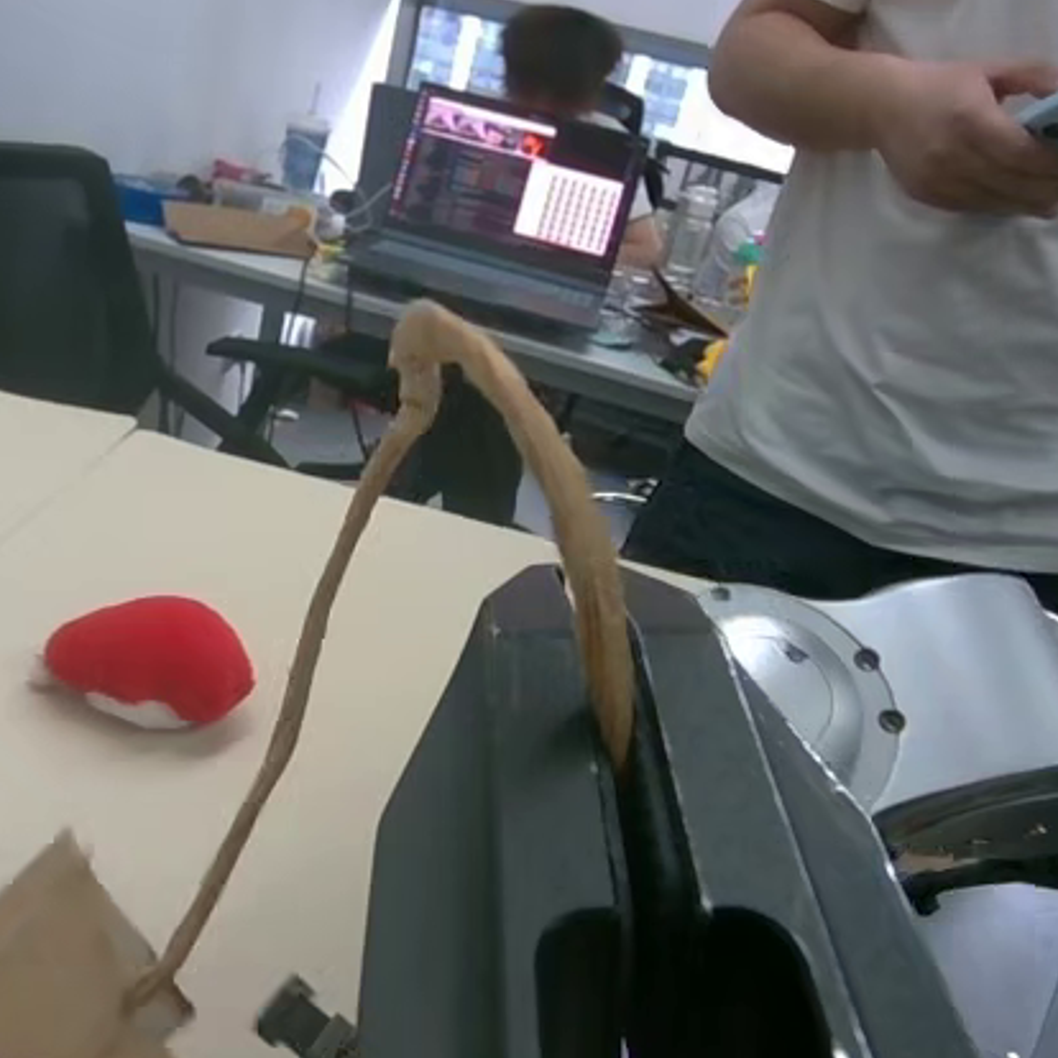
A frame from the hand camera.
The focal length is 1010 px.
[request] depth from camera for the small red rounded plush toy at (159, 663)
(1) 1.905 meters
(2) 4.031 meters
(3) 0.426 meters
(4) 0.900 meters
[reply] (3)
[request] Let's figure out how wide the small red rounded plush toy at (159, 663) is.
(1) 0.039 meters
(2) 0.055 meters
[reply] (2)
[request] What is the length of the small red rounded plush toy at (159, 663) at its widest or tallest, whichever is longer?
(1) 0.049 meters
(2) 0.090 meters
[reply] (2)
